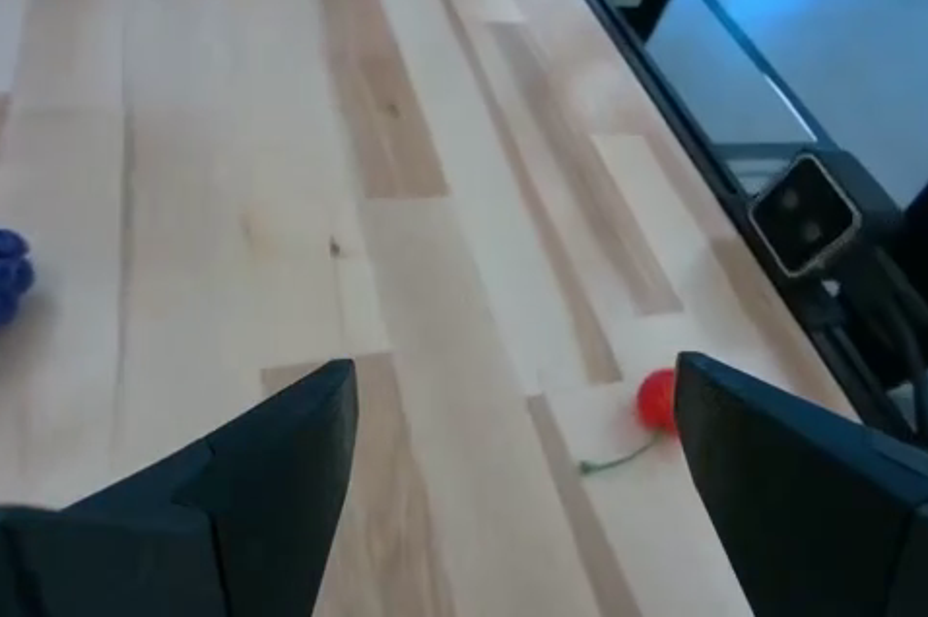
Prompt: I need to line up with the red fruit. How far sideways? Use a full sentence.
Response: The arm's lateral step to align the jaws with the red fruit is 6.1 centimetres to the right.

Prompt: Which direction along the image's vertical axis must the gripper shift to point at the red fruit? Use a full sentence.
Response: In the wrist camera frame, the gripper points at the red fruit by going down.

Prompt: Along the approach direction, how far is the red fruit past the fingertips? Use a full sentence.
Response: The forward distance from the fingertips along the tool axis to the red fruit is 10.0 centimetres.

